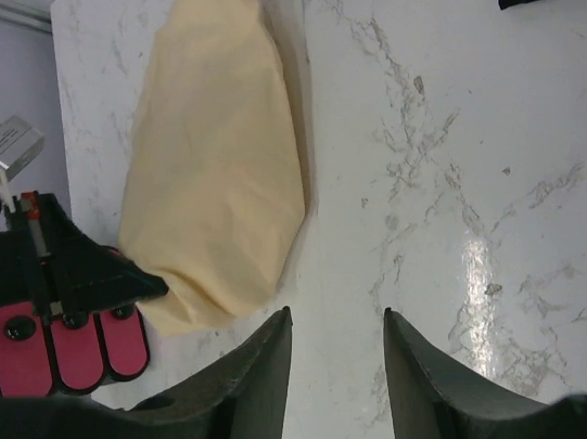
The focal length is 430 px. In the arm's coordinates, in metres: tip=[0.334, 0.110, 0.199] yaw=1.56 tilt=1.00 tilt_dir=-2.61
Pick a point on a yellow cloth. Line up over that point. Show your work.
Yellow cloth: pixel (215, 208)
Where the gripper would land: (506, 277)
Gap right in the picture ≈ -0.232 m
Gap up in the picture ≈ 0.055 m
Picture right, in the arm's axes = (cos(yaw), sin(yaw)) = (cos(1.56), sin(1.56)) = (0.011, 1.000)
Picture up, in the arm's axes = (-sin(yaw), cos(yaw)) = (-1.000, 0.011)
Move = gap right · picture right + gap up · picture up = -0.232 · (0.011, 1.000) + 0.055 · (-1.000, 0.011) = (-0.058, -0.231) m
New position = tip + move = (0.334, 0.110) + (-0.058, -0.231) = (0.276, -0.121) m
Length of the move = √((-0.058)² + (-0.231)²) = 0.238 m
Lined up already (within 0.02 m)? 0.238 ≥ 0.02, so no
